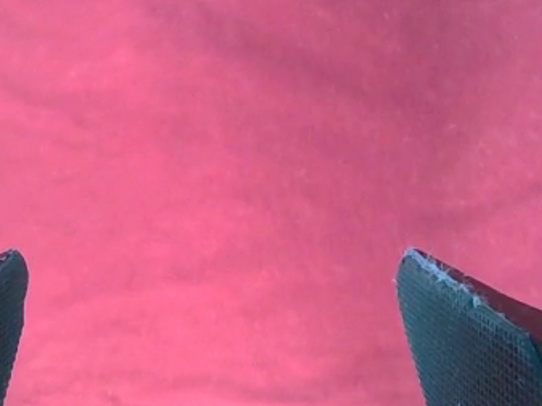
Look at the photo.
Query: what's the forward distance to the maroon cloth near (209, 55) from the fingertips along the gripper's axis
Options: 35 centimeters | 17 centimeters | 74 centimeters | 8 centimeters
Result: 17 centimeters
